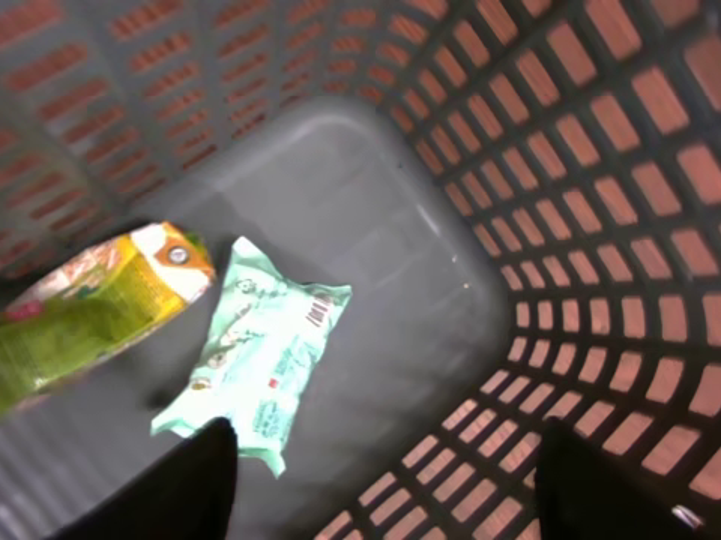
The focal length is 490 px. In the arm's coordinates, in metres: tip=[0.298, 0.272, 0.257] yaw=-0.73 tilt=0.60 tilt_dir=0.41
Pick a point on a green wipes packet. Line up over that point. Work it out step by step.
Green wipes packet: at (277, 315)
Where the gripper would land: (279, 352)
Error right in the image ≈ -0.002 m
Error up in the image ≈ 0.022 m
Image right, in the arm's axes = (cos(yaw), sin(yaw)) = (cos(-0.73), sin(-0.73)) = (0.745, -0.667)
Image up, in the arm's axes = (-sin(yaw), cos(yaw)) = (0.667, 0.745)
Move = error right × image right + error up × image up = -0.002 × (0.745, -0.667) + 0.022 × (0.667, 0.745) = (0.013, 0.018) m
New position = tip + move = (0.298, 0.272) + (0.013, 0.018) = (0.311, 0.290) m
Distance to move = √(0.013² + 0.018²) = 0.022 m
Already lined up (within 0.02 m)? 0.022 ≥ 0.02, so no
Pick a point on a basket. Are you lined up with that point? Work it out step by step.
Basket: at (558, 167)
Where the gripper would land: (279, 352)
Error right in the image ≈ 0.129 m
Error up in the image ≈ 0.100 m
Image right, in the arm's axes = (cos(yaw), sin(yaw)) = (cos(-0.73), sin(-0.73)) = (0.745, -0.667)
Image up, in the arm's axes = (-sin(yaw), cos(yaw)) = (0.667, 0.745)
Move = error right × image right + error up × image up = 0.129 × (0.745, -0.667) + 0.100 × (0.667, 0.745) = (0.163, -0.012) m
New position = tip + move = (0.298, 0.272) + (0.163, -0.012) = (0.461, 0.260) m
Distance to move = √(0.163² + (-0.012)²) = 0.163 m
Lined up (within 0.02 m)? 0.163 ≥ 0.02, so no
